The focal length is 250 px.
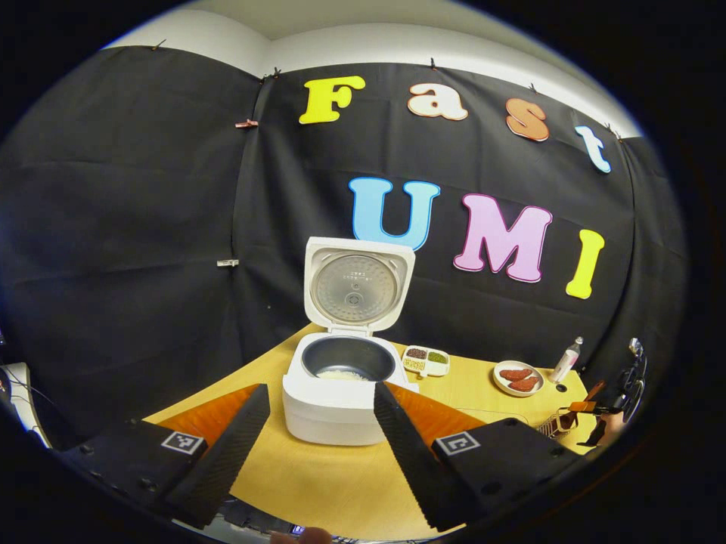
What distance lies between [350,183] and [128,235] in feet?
2.641

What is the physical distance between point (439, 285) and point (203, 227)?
93.2 cm

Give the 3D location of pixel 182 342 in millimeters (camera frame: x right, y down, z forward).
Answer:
(-710, 327, 732)

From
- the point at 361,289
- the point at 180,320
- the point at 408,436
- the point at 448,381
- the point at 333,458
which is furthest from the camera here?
the point at 180,320

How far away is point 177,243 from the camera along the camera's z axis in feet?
2.215

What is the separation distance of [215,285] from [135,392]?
646 mm

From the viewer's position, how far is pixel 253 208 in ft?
3.038

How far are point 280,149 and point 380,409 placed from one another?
3.450 feet

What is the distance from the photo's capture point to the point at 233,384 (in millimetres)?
480

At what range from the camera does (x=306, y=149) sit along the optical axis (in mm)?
827

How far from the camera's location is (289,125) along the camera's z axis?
0.813 meters

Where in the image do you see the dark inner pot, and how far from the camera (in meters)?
(346, 361), 0.575 meters

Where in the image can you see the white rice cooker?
(333, 408)

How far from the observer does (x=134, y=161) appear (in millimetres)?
419

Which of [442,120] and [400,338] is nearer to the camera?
[442,120]

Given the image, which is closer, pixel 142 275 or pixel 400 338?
pixel 142 275

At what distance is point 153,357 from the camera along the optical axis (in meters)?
0.596

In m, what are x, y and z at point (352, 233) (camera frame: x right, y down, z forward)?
(-0.038, -0.162, 0.895)

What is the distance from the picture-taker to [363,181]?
0.831 meters
